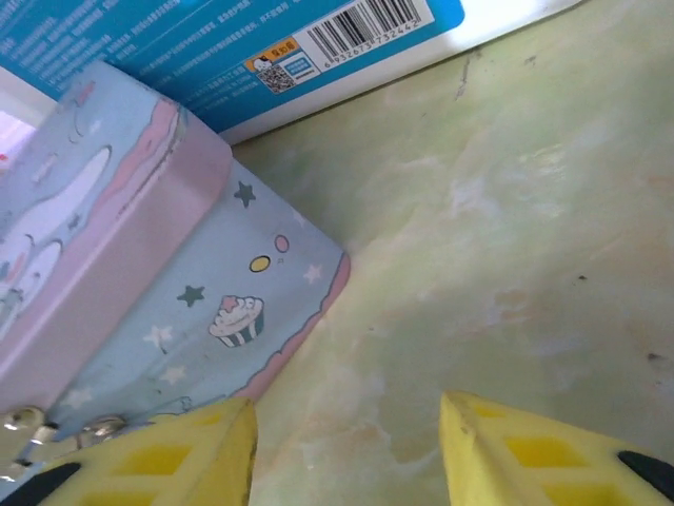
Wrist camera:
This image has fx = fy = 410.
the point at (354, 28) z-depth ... 14.1 centimetres
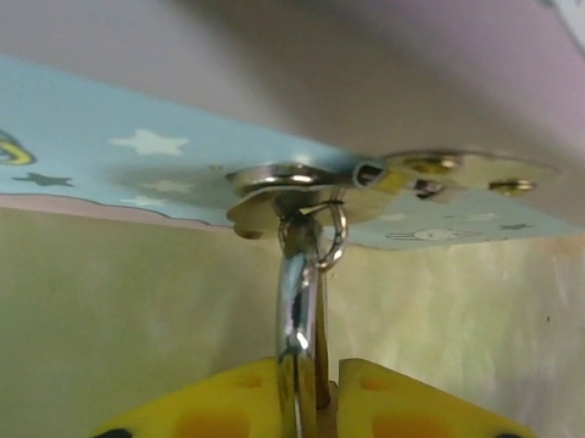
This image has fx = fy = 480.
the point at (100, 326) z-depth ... 8.4 centimetres
